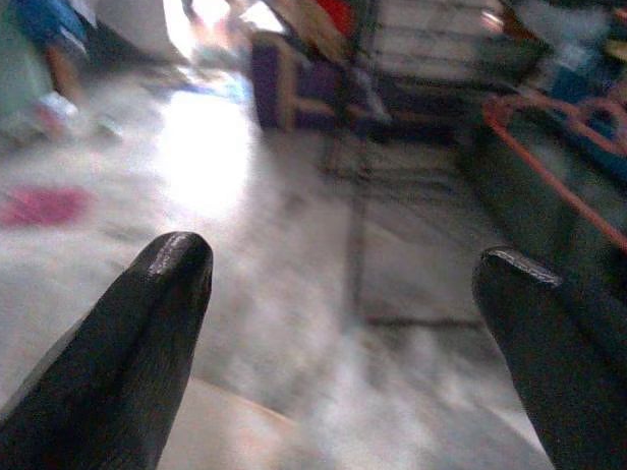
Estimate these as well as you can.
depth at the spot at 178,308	8 centimeters.
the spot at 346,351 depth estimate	100 centimeters.
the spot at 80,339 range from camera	6 centimeters.
